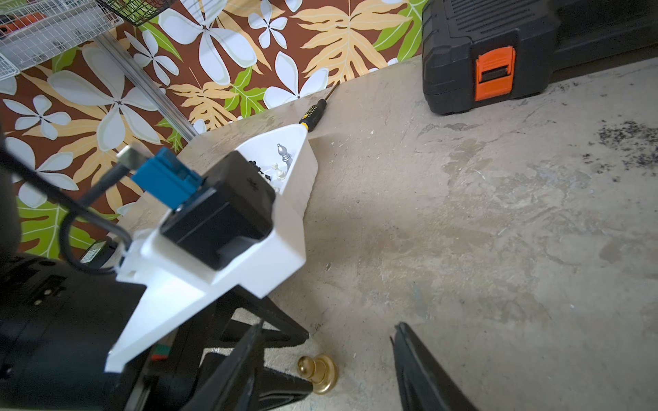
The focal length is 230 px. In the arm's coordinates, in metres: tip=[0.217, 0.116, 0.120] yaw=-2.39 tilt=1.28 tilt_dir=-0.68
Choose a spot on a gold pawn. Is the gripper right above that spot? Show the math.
Gold pawn: pixel (318, 370)
Going straight down, the gripper lands at: (393, 387)
Error right in the image ≈ -0.052 m
Error up in the image ≈ 0.010 m
Image right, in the arm's axes = (cos(yaw), sin(yaw)) = (cos(-2.39), sin(-2.39)) = (-0.731, -0.683)
Image up, in the arm's axes = (-sin(yaw), cos(yaw)) = (0.683, -0.731)
Move = error right × image right + error up × image up = -0.052 × (-0.731, -0.683) + 0.010 × (0.683, -0.731) = (0.045, 0.028) m
Goal = tip + move = (0.217, 0.116) + (0.045, 0.028) = (0.262, 0.144) m
Length of the move = √(0.045² + 0.028²) = 0.053 m
Lined up (within 0.02 m)? 0.053 ≥ 0.02, so no
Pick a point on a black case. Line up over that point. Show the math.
Black case: pixel (558, 33)
Going straight down, the gripper lands at: (393, 387)
Error right in the image ≈ 0.234 m
Error up in the image ≈ 0.251 m
Image right, in the arm's axes = (cos(yaw), sin(yaw)) = (cos(-2.39), sin(-2.39)) = (-0.731, -0.683)
Image up, in the arm's axes = (-sin(yaw), cos(yaw)) = (0.683, -0.731)
Move = error right × image right + error up × image up = 0.234 × (-0.731, -0.683) + 0.251 × (0.683, -0.731) = (0.000, -0.343) m
Goal = tip + move = (0.217, 0.116) + (0.000, -0.343) = (0.217, -0.227) m
Length of the move = √(0.000² + (-0.343)²) = 0.343 m
Lined up already (within 0.02 m)? 0.343 ≥ 0.02, so no
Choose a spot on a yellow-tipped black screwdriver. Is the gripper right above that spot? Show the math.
Yellow-tipped black screwdriver: pixel (312, 117)
Going straight down, the gripper lands at: (393, 387)
Error right in the image ≈ -0.075 m
Error up in the image ≈ 0.407 m
Image right, in the arm's axes = (cos(yaw), sin(yaw)) = (cos(-2.39), sin(-2.39)) = (-0.731, -0.683)
Image up, in the arm's axes = (-sin(yaw), cos(yaw)) = (0.683, -0.731)
Move = error right × image right + error up × image up = -0.075 × (-0.731, -0.683) + 0.407 × (0.683, -0.731) = (0.333, -0.246) m
Goal = tip + move = (0.217, 0.116) + (0.333, -0.246) = (0.550, -0.130) m
Length of the move = √(0.333² + (-0.246)²) = 0.414 m
Lined up (within 0.02 m)? 0.414 ≥ 0.02, so no
